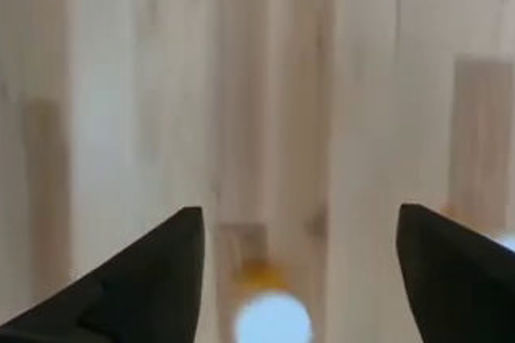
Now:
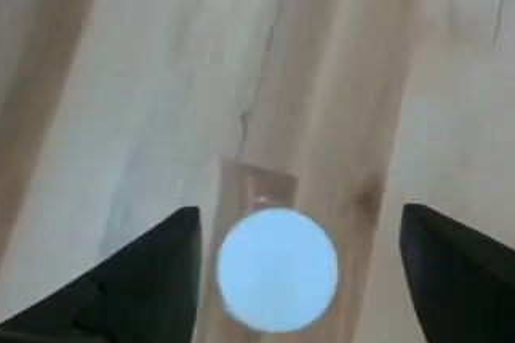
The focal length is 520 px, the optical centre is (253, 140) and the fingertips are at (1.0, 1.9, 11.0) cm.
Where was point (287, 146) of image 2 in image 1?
[252, 200]
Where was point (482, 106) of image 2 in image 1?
[390, 133]
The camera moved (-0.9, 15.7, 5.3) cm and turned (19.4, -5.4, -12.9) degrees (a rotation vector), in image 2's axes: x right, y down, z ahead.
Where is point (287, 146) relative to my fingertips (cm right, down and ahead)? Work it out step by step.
Same point in image 1: (252, 200)
Lens distortion: small
Corrected for the turn = (252, 200) rotated by (-19.4, 5.4, 12.9) degrees = (267, 396)
Shift in y = 396 − 146 = 250 px
Pixels from centre = 396 − 140 = 256 px
Depth = (focal length × move down − pixels from centre × move ahead) / shift = (520 × 15.7 − 256 × 5.3) / 250 = (8164 − 1356.8) / 250 = 6807.2 / 250 = 27.2 cm
Right of the camera = (x − centre x) × depth / focal length = (287 − 253) × 27.2 / 520 = 1.8 cm
Down from the camera = (y − centre y) × depth / focal length = (146 − 140) × 27.2 / 520 = 0.3 cm
From the fingertips = (right, down, depth) − fingertips = (1.8, 0.3, 27.2) − (1.0, 1.9, 11.0) = (0.8, -1.6, 16.2) cm
Would the fingertips close on that exact spot? no
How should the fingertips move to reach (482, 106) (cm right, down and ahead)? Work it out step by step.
Same point in image 1: (390, 133)
Lens distortion: small
Corrected for the turn = (390, 133) rotated by (-19.4, 5.4, 12.9) degrees = (432, 358)
Shift in y = 358 − 106 = 252 px
Pixels from centre = 358 − 140 = 218 px
Depth = (focal length × move down − pixels from centre × move ahead) / shift = (520 × 15.7 − 218 × 5.3) / 252 = (8164 − 1155.4) / 252 = 7008.6 / 252 = 27.8 cm
Right of the camera = (x − centre x) × depth / focal length = (482 − 253) × 27.8 / 520 = 12.2 cm
Down from the camera = (y − centre y) × depth / focal length = (106 − 140) × 27.8 / 520 = -1.8 cm
From the fingertips = (right, down, depth) − fingertips = (12.2, -1.8, 27.8) − (1.0, 1.9, 11.0) = (11.2, -3.7, 16.8) cm
Would the fingertips close on that exact spot? no
